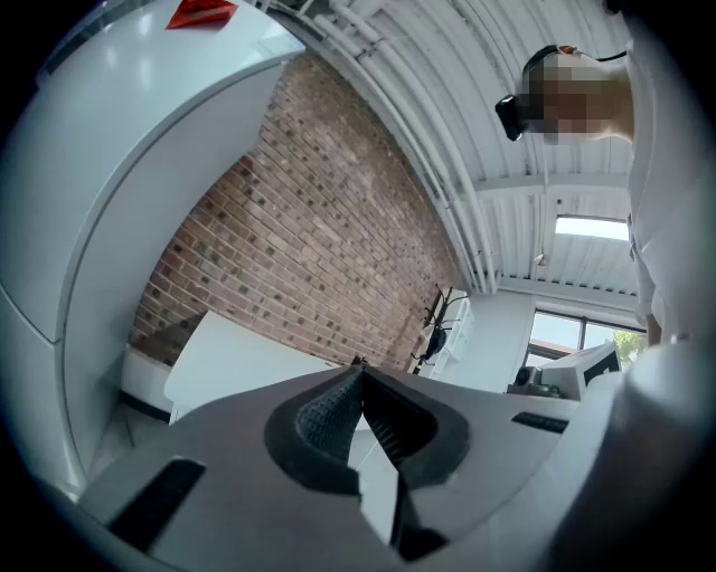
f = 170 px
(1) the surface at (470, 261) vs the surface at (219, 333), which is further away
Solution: The surface at (470, 261)
